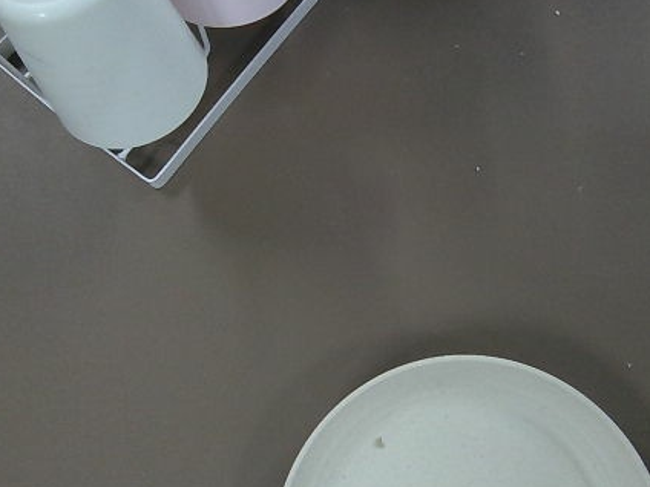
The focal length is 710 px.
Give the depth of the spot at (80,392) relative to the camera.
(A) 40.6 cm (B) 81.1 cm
A
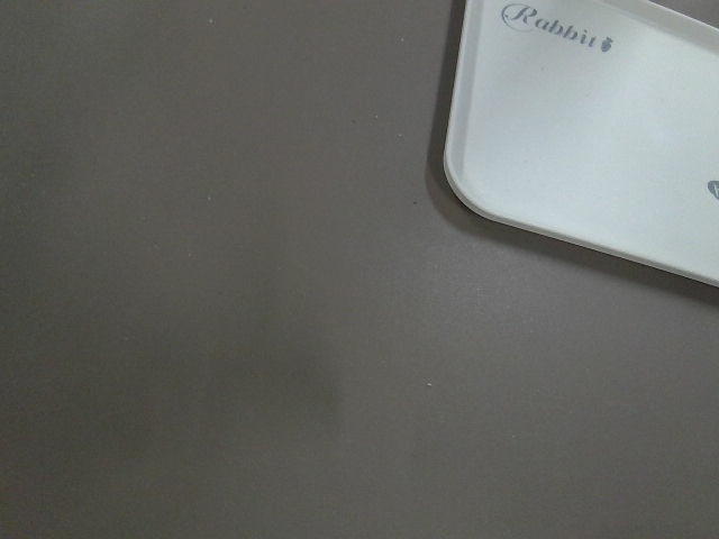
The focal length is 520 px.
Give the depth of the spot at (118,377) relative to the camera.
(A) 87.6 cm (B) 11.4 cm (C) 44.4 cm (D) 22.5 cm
D
